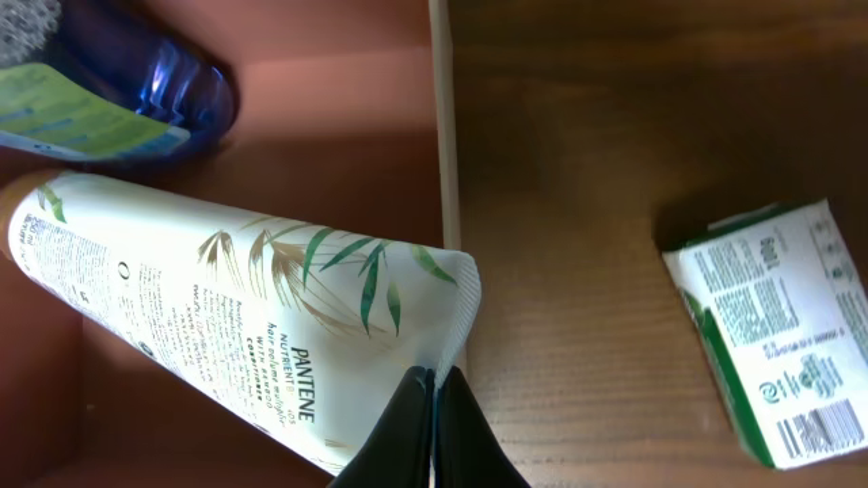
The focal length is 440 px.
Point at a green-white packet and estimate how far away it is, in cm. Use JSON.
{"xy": [764, 273], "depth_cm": 15.8}
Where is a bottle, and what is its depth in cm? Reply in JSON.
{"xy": [113, 96], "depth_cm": 15.3}
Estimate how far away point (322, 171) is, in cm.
20.6
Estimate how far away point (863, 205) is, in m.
0.181
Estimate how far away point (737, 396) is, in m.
0.162
